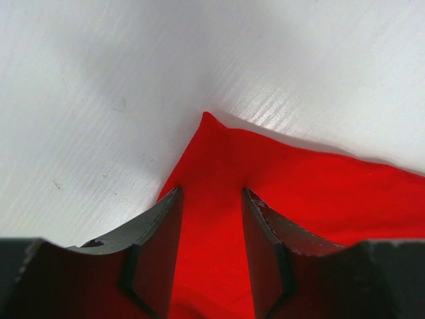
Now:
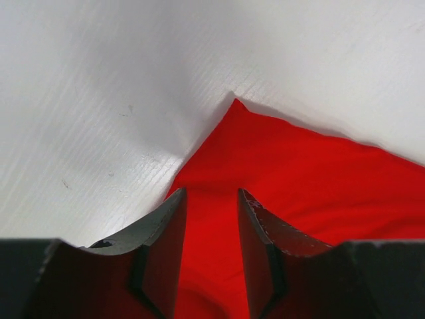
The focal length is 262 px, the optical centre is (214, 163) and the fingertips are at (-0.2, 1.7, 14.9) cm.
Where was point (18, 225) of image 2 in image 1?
[10, 228]
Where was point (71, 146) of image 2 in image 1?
[61, 143]
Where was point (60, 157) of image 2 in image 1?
[50, 155]
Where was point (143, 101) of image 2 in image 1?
[137, 94]
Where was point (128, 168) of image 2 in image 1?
[123, 169]
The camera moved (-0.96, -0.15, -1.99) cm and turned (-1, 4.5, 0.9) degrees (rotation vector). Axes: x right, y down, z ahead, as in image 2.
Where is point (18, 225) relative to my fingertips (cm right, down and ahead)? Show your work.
Match in image 1: (10, 228)
Lens distortion: small
Without the rotation = (10, 228) rotated by (1, -4.5, -0.9) degrees = (-23, 231)
Disparity in x = -23 - 18 = -41 px
Pixels from centre = -23 - 214 = -237 px
Depth = (focal length * move right - pixels from centre * move ahead) / disparity = (262 * (-0.96) - (-237) * (-1.99)) / (-41) = (-251.52 - 471.63) / (-41) = -723.15 / (-41) = 17.6 cm
Right of the camera ~ -13.3 cm
Down from the camera ~ 4.3 cm
Offset = (right, down, depth) - fingertips = (-13.3, 4.3, 17.6) - (-0.2, 1.7, 14.9) = (-13.1, 2.6, 2.7) cm
Would the fingertips close on that exact spot? no
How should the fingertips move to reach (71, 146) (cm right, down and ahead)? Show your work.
Match in image 1: (61, 143)
Lens distortion: small
Without the rotation = (61, 143) rotated by (1, -4.5, -0.9) degrees = (31, 140)
Disparity in x = 31 - 71 = -40 px
Pixels from centre = 31 - 214 = -183 px
Depth = (focal length * move right - pixels from centre * move ahead) / disparity = (262 * (-0.96) - (-183) * (-1.99)) / (-40) = (-251.52 - 364.17) / (-40) = -615.69 / (-40) = 15.4 cm
Right of the camera = (x - centre x) * depth / focal length = (71 - 214) * 15.4 / 262 = -8.4 cm
Down from the camera = (y - centre y) * depth / focal length = (146 - 163) * 15.4 / 262 = -1.0 cm
Offset = (right, down, depth) - fingertips = (-8.4, -1.0, 15.4) - (-0.2, 1.7, 14.9) = (-8.2, -2.7, 0.5) cm
Would the fingertips close on that exact spot? no
